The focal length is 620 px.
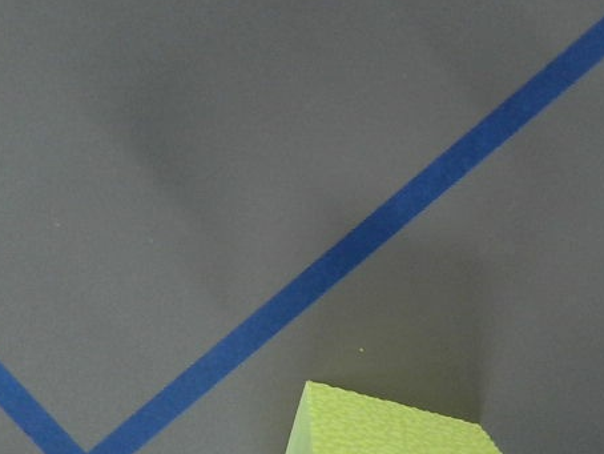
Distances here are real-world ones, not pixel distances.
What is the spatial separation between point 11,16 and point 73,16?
0.019m

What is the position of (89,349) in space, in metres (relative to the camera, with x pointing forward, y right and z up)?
(0.198, -0.068, -0.039)

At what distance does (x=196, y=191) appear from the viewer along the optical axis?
19.5 centimetres

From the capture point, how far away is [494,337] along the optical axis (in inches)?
7.98

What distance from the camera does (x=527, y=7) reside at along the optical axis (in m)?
0.193

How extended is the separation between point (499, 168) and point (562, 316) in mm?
53

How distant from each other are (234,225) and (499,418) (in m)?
0.109

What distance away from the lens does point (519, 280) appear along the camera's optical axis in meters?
0.201

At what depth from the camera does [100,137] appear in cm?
19.2

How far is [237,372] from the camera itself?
20.1cm

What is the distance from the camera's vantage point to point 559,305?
0.202 meters

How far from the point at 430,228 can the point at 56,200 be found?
119mm

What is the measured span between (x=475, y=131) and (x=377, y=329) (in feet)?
0.232

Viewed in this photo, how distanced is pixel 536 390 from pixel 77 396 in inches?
5.94

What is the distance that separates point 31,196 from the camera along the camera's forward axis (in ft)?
0.634

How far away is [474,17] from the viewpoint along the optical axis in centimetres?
19.2

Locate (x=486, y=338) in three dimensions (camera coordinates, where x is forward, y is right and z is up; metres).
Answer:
(0.202, 0.060, -0.037)

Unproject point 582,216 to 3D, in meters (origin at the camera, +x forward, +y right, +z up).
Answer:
(0.200, 0.090, 0.003)
